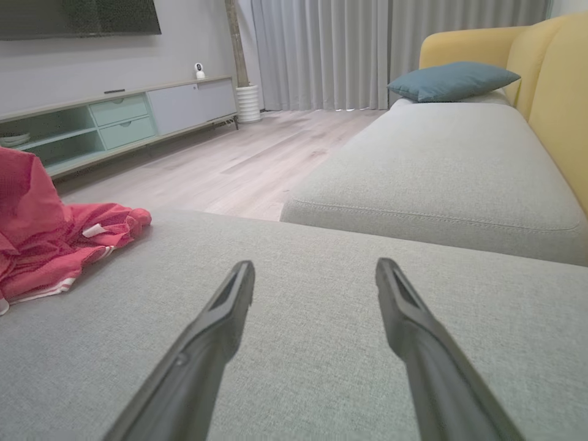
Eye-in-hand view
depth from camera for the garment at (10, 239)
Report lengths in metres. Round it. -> 0.4 m or so.
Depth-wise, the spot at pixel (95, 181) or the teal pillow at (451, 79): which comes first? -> The teal pillow at (451, 79), by the look of it.
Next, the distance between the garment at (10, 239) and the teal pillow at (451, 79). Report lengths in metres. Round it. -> Around 1.6 m, point to point.
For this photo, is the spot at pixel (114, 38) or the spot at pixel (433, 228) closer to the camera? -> Pretty sure it's the spot at pixel (433, 228).
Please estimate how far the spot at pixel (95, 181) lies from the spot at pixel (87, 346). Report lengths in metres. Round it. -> Somewhere around 2.2 m.
